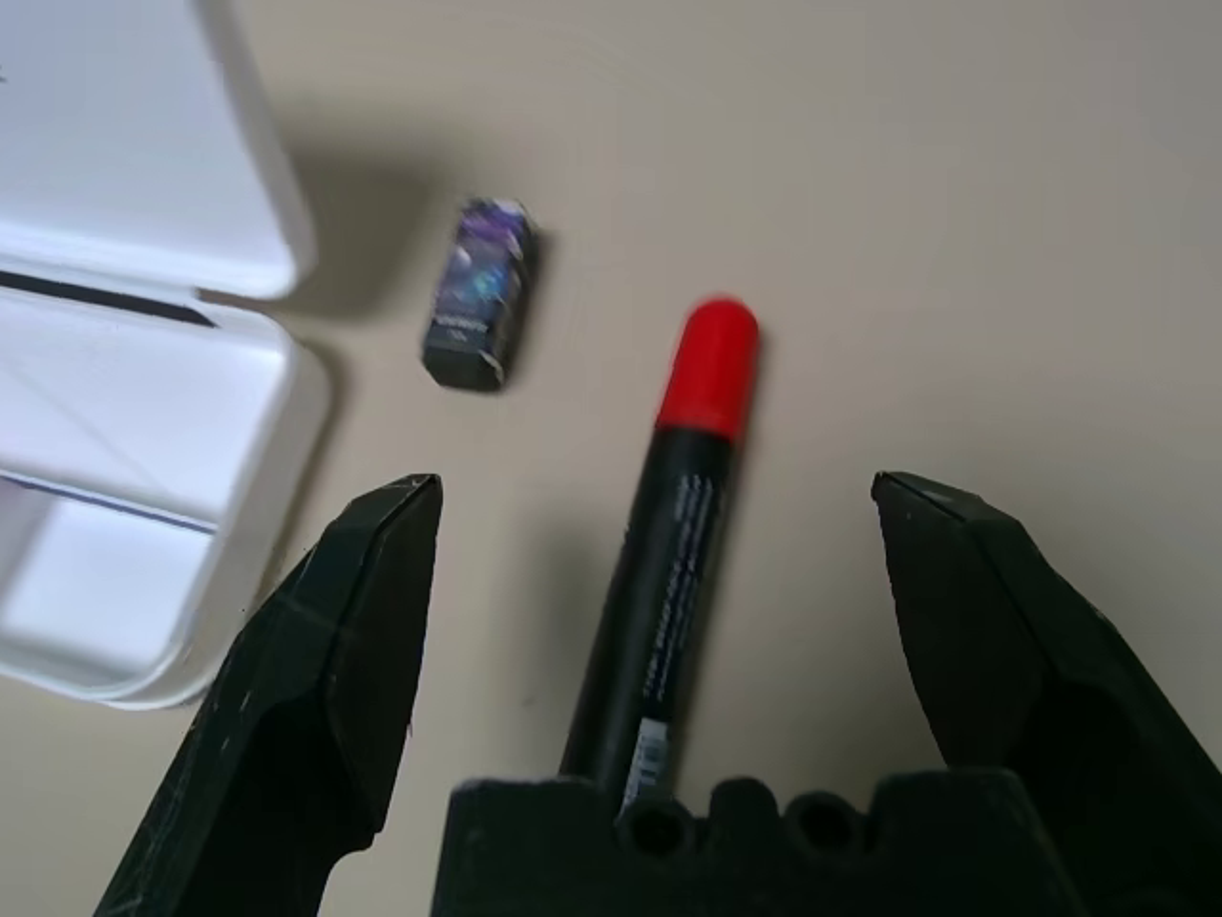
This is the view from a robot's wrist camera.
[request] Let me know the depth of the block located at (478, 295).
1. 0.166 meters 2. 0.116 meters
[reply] 1
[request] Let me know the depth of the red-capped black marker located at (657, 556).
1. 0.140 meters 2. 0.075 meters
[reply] 1
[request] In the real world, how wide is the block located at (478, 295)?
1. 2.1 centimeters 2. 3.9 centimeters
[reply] 1
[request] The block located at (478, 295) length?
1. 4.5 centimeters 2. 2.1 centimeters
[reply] 1
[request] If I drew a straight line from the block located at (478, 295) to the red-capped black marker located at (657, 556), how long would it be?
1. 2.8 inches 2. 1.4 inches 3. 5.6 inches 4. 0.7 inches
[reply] 1
